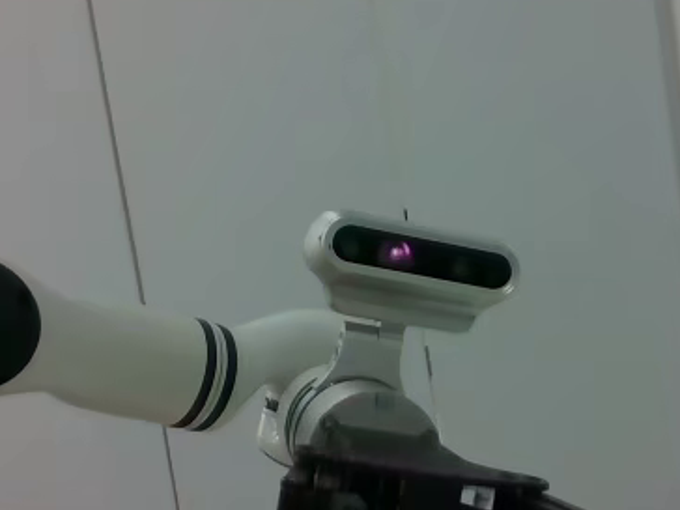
Estimate how far from the lens the spot at pixel (260,191) is. Answer in centimeters.
Answer: 150
Report the depth value at the spot at pixel (262,169). Answer in centimeters.
Answer: 150
How far back from the lens is the spot at pixel (81,8) (centimeters)?
Answer: 152
Kindly provide the distance between the spot at pixel (81,8) and the spot at pixel (533,53). Answer in centimeters.
Answer: 58
Distance of the spot at pixel (574,258) from the lens (centimeters)?
Answer: 144
Is the spot at pixel (542,4) at less than 60 centimetres from the camera? Write 1 for yes and 0 for no.
Answer: 0
How far does the spot at pixel (533,53) lie from the point of view of this shot (centimeters)?
Answer: 144
